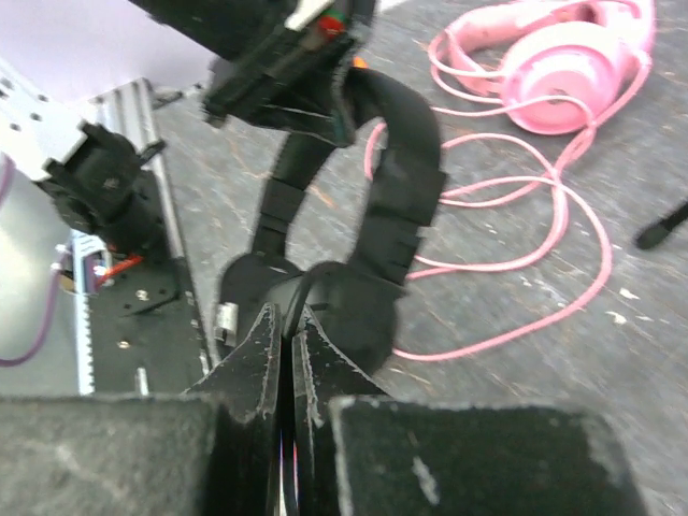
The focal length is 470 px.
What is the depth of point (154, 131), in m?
0.637
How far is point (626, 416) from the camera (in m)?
0.334
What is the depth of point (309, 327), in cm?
11.8
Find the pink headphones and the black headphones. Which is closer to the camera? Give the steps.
Pink headphones: at (578, 53), depth ≈ 40.8 cm
Black headphones: at (357, 287), depth ≈ 19.3 cm
Comparison: 19.3 < 40.8
Answer: black headphones
